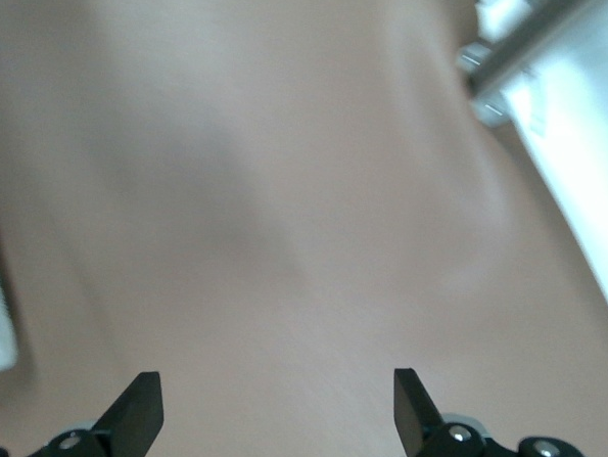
Q: does the camera sit more than 40 inches from the surface at 504,289
1: Yes
2: No
A: 2
Q: Report the depth difference of the surface at 369,390 with respect to the surface at 549,45.
1: 1.1 inches
2: 0.6 inches
3: 2.1 inches
A: 3
Q: Find the distance between the surface at 457,396 and the camera.
1: 14.9 inches
2: 9.9 inches
3: 6.6 inches
4: 4.4 inches
A: 1
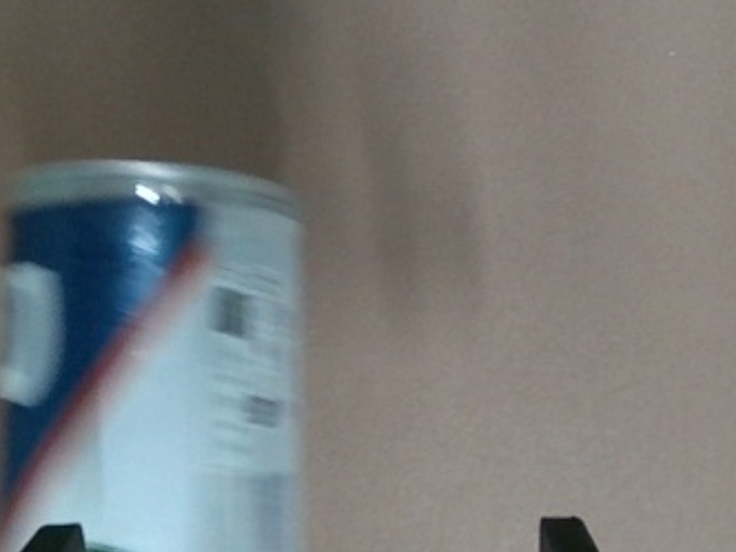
Q: does the camera sit more than 20 inches from the surface at 236,27
1: Yes
2: No
A: 2
Q: Find the distance between the surface at 134,32 and the camera.
1: 14.9 inches
2: 10.3 inches
A: 2
